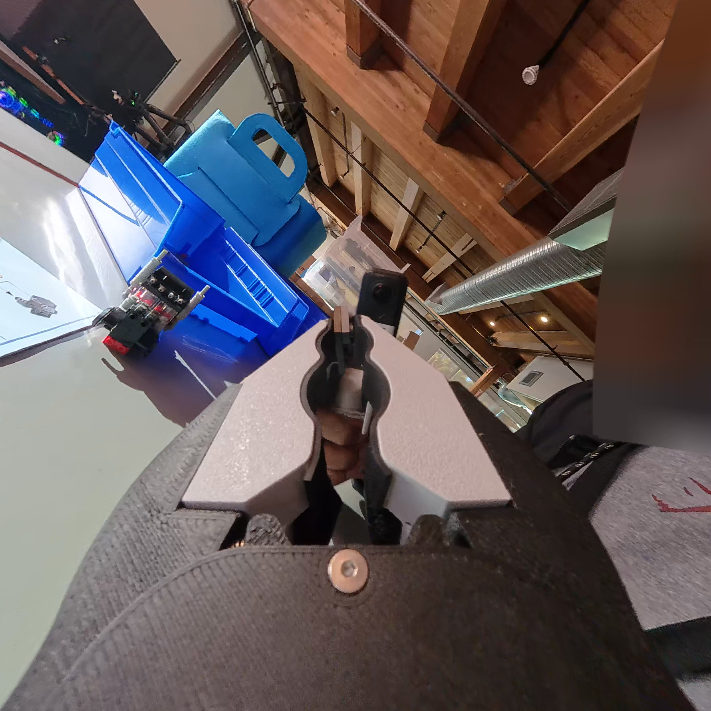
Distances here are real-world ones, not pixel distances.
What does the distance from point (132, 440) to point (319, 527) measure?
0.466ft

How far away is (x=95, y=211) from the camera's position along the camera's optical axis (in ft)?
1.311

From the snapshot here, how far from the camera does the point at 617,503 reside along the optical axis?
21.7 centimetres

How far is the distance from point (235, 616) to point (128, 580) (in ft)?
0.070

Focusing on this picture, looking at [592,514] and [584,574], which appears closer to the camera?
[584,574]

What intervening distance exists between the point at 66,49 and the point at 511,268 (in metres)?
4.671

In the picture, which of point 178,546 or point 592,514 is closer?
point 178,546

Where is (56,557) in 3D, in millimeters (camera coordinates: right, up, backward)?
(-106, -71, -111)

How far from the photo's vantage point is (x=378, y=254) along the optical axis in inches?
78.62

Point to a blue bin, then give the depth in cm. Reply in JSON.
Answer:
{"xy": [196, 236], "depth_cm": 59.2}

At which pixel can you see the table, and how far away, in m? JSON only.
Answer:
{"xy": [46, 447], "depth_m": 0.137}

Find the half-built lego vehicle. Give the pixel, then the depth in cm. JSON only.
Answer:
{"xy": [146, 317], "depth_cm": 22.7}

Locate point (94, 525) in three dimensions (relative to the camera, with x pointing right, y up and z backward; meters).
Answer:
(-0.106, -0.069, -0.128)

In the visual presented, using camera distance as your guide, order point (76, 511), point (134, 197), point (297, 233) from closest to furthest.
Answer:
point (76, 511) → point (134, 197) → point (297, 233)

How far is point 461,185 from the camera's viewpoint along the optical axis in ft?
12.472

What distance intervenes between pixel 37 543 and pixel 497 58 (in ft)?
12.957

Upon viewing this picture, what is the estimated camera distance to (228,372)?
0.350 meters

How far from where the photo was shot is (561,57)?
2.410 m

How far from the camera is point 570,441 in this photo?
0.261 m

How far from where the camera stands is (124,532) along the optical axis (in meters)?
0.058
